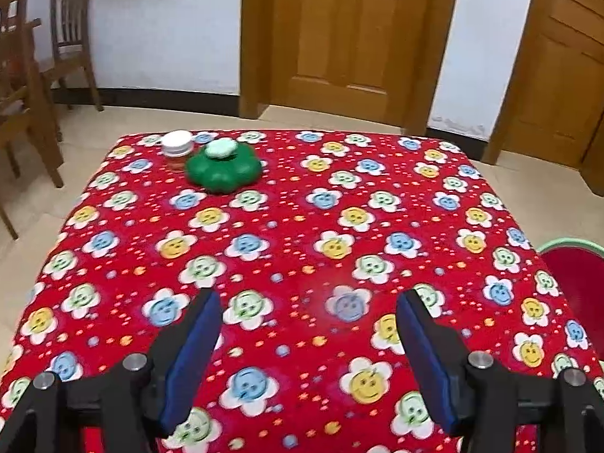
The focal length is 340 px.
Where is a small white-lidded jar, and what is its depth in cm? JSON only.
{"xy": [177, 146], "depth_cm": 39.6}
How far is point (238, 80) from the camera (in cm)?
164.8
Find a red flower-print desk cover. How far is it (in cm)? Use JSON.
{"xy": [309, 443], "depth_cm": 18.8}
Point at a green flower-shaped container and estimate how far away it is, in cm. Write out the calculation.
Location: (226, 166)
Opposite edges: (190, 181), (254, 152)
Size in pixels = √((254 − 190)² + (181 − 152)²) = 70 px
True size ≈ 8.7 cm
Depth = focal length × true size ÷ size in pixels = 340 × 8.7 ÷ 70 = 42.3 cm
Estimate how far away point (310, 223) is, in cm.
36.0
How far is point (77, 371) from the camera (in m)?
0.20
